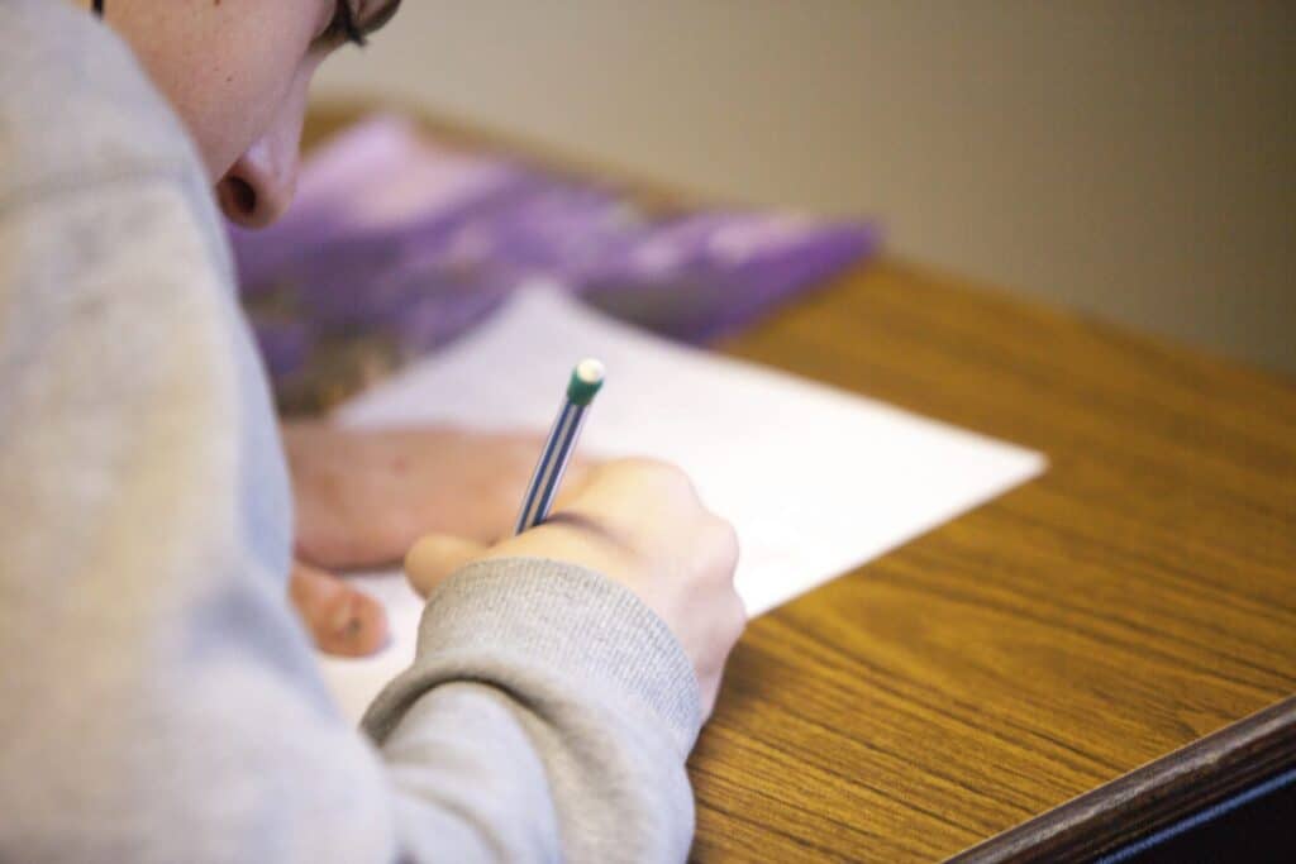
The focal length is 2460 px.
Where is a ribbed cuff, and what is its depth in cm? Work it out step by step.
Pixel: (547, 644)
Edges: (420, 629), (690, 662)
Apparent size = sqrt((690 - 420)^2 + (662 - 629)^2) = 272 px
True size: about 7.4 cm
Depth = focal length * true size / apparent size = 2460 * 7.4 / 272 = 66.9 cm
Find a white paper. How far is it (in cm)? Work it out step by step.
Pixel: (706, 425)
Edges: (343, 420), (1038, 472)
Apparent size = sqrt((1038 - 343)^2 + (472 - 420)^2) = 697 px
True size: about 25.3 cm
Depth = focal length * true size / apparent size = 2460 * 25.3 / 697 = 89.3 cm
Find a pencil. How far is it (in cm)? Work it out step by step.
Pixel: (560, 444)
Edges: (520, 533), (594, 361)
Apparent size = sqrt((594 - 520)^2 + (533 - 361)^2) = 187 px
True size: about 5.4 cm
Depth = focal length * true size / apparent size = 2460 * 5.4 / 187 = 71.0 cm
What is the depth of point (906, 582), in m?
0.793
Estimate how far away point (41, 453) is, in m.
0.577
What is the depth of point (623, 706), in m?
0.654
